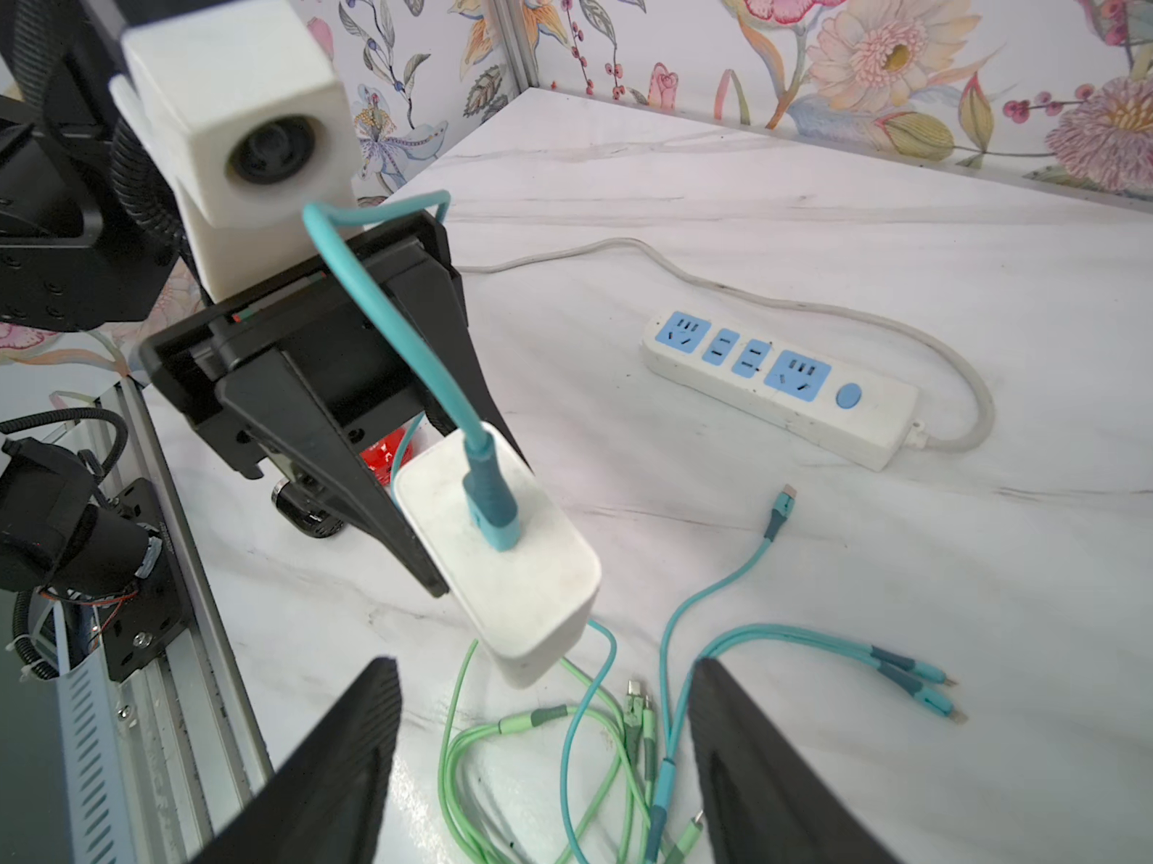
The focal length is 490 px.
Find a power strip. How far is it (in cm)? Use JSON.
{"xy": [778, 386], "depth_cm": 34.4}
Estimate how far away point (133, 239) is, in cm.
19.1
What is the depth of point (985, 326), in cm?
35.5
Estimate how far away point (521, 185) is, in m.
0.64
